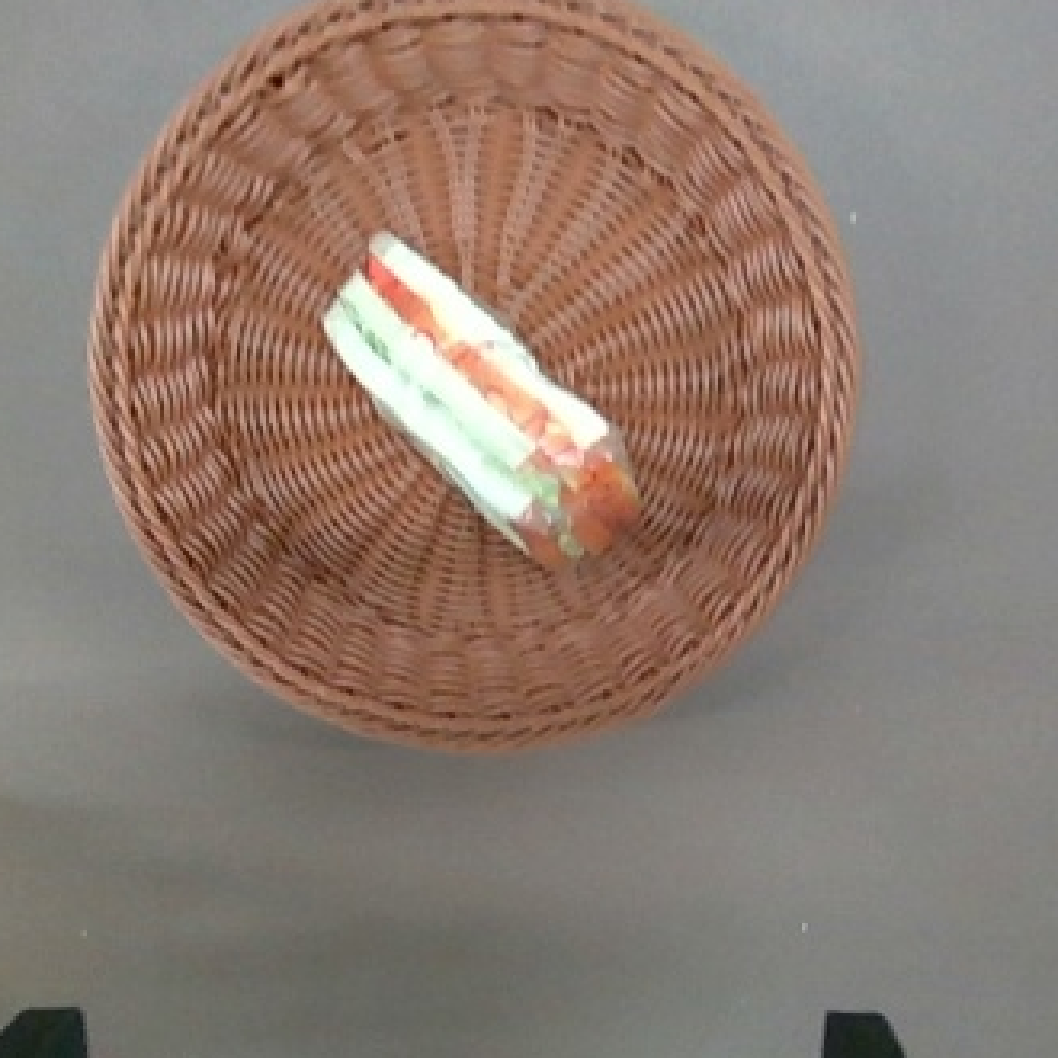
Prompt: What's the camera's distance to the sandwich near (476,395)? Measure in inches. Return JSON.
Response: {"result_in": 17.0}

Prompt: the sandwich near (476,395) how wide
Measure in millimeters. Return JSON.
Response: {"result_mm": 50}

